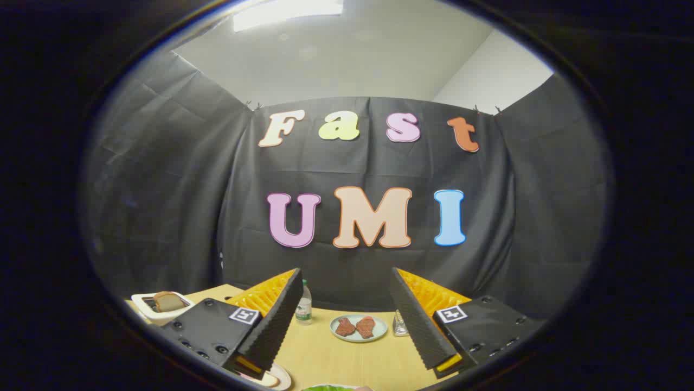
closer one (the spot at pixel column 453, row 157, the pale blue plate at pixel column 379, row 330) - the pale blue plate at pixel column 379, row 330
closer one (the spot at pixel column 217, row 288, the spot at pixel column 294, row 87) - the spot at pixel column 217, row 288
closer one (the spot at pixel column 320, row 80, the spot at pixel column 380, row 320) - the spot at pixel column 380, row 320
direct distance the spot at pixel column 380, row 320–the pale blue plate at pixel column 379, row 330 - 0.05 m
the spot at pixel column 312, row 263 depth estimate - 0.77 m
